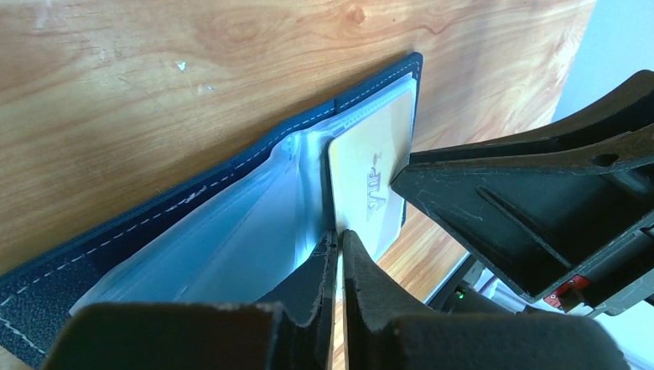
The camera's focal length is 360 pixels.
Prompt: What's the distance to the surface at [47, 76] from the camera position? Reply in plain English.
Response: Roughly 7.0 centimetres from the viewpoint.

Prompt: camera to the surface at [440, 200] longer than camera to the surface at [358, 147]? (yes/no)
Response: Yes

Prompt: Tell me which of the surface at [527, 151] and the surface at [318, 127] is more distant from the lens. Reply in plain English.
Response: The more distant is the surface at [527, 151].

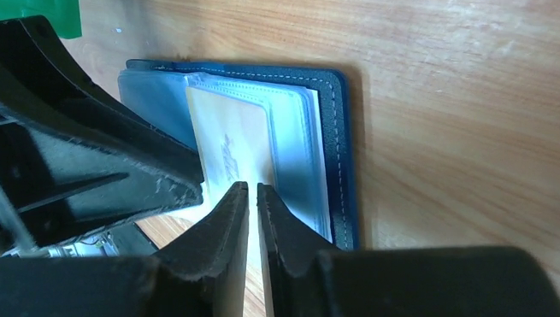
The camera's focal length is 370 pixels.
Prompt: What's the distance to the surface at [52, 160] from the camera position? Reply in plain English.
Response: Roughly 15.5 centimetres from the viewpoint.

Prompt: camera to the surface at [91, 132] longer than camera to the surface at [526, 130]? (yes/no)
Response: Yes

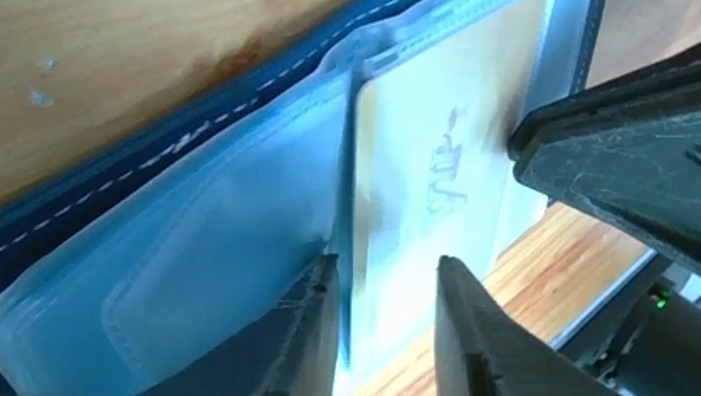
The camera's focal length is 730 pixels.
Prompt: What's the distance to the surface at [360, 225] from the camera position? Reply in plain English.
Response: Roughly 14.3 centimetres from the viewpoint.

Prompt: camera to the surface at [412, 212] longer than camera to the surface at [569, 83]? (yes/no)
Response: No

